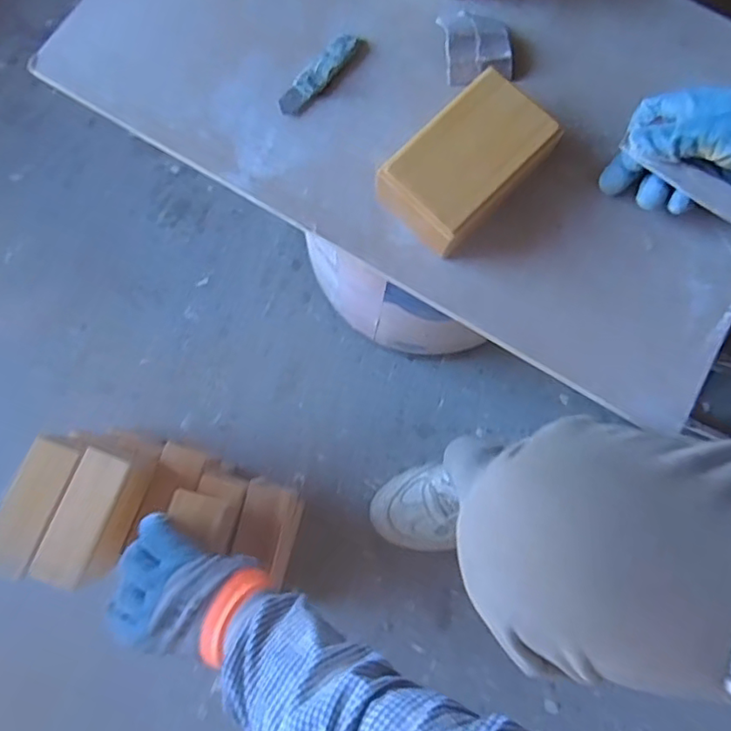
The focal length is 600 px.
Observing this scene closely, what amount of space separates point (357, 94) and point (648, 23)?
267 millimetres

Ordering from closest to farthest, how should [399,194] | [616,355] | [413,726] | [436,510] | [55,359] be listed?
1. [413,726]
2. [399,194]
3. [616,355]
4. [436,510]
5. [55,359]

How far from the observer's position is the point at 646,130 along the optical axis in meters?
0.431

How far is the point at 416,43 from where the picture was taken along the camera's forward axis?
48.8cm

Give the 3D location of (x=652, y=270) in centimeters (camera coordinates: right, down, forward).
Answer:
(22.7, -7.7, 46.7)

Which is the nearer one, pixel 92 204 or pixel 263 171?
pixel 263 171

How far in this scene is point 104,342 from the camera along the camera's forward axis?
84.3cm

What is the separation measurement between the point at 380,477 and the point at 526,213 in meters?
0.458

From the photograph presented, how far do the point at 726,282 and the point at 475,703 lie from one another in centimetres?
59.1

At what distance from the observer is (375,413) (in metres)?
0.827

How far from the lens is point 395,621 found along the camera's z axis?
80.5 cm

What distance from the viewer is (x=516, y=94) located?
1.403ft

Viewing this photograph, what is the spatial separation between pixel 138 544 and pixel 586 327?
407 millimetres

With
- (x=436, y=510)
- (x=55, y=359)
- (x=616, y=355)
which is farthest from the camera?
(x=55, y=359)

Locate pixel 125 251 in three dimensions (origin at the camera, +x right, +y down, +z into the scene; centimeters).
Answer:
(-34.8, -17.0, 85.6)

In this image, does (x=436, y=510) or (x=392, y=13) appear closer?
(x=392, y=13)

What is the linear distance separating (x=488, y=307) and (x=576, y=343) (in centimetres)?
7.3

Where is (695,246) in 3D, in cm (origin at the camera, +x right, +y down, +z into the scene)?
(26.4, -9.8, 47.0)

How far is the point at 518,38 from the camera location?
1.603 ft

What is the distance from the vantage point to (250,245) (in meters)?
0.854

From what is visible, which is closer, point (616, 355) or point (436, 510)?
point (616, 355)

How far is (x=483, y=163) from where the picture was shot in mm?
423

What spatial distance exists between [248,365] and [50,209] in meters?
0.383
